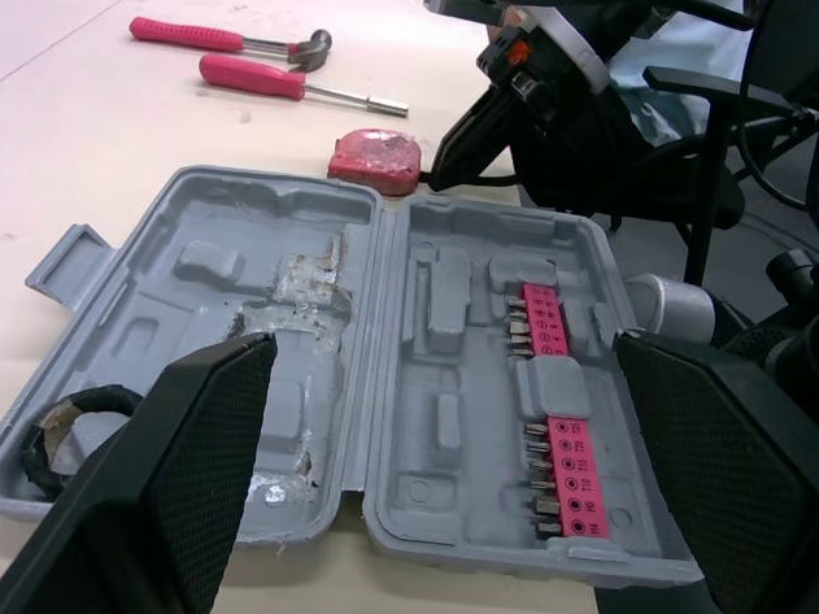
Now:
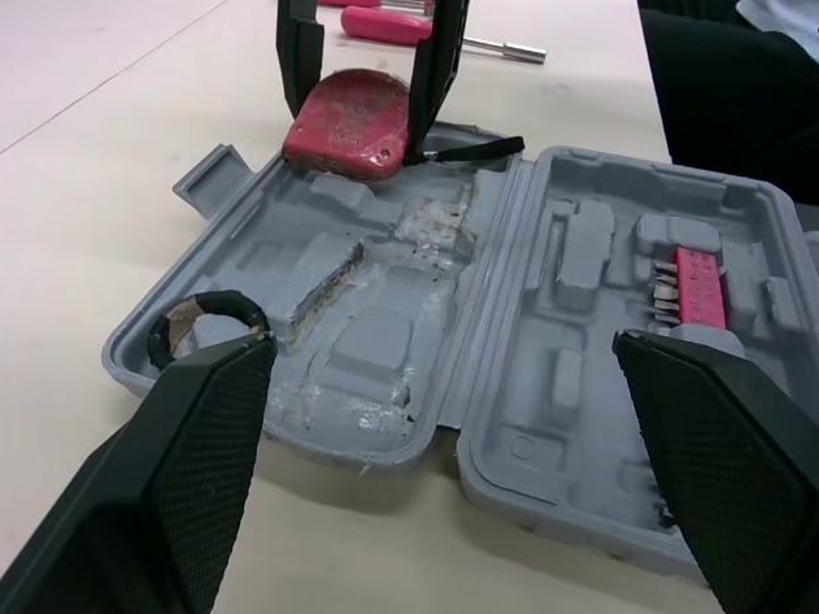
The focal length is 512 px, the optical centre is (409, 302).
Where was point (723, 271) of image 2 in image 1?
[561, 302]
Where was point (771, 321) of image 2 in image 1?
[600, 342]
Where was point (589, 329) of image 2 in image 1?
[461, 368]
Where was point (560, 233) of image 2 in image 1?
[425, 279]
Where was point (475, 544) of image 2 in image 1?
[390, 590]
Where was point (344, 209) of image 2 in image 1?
[219, 278]
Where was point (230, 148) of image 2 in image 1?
[86, 228]
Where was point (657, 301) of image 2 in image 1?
[513, 336]
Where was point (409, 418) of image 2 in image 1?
[313, 484]
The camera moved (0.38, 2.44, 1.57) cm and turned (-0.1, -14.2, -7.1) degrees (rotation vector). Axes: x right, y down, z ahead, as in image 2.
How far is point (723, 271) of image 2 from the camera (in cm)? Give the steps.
Match in image 1: (561, 302)
Lens distortion: small
Corrected for the turn = (561, 302) rotated by (0.1, 14.2, 7.1) degrees = (712, 330)
Shift in y = 330 − 271 = 59 px
Pixels from centre = 330 − 302 = 28 px
Depth = (focal length × move down − pixels from centre × move ahead) ÷ shift = (512 × 2.44 − 28 × 1.57) ÷ 59 = (1249.28 − 43.96) ÷ 59 = 1205.32 ÷ 59 = 20.4 cm
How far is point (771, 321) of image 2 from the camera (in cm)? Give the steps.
Match in image 1: (600, 342)
Lens distortion: small
Corrected for the turn = (600, 342) rotated by (0.1, 14.2, 7.1) degrees = (755, 382)
Shift in y = 382 − 321 = 61 px
Pixels from centre = 382 − 302 = 80 px
Depth = (focal length × move down − pixels from centre × move ahead) ÷ shift = (512 × 2.44 − 80 × 1.57) ÷ 61 = (1249.28 − 125.6) ÷ 61 = 1123.68 ÷ 61 = 18.4 cm
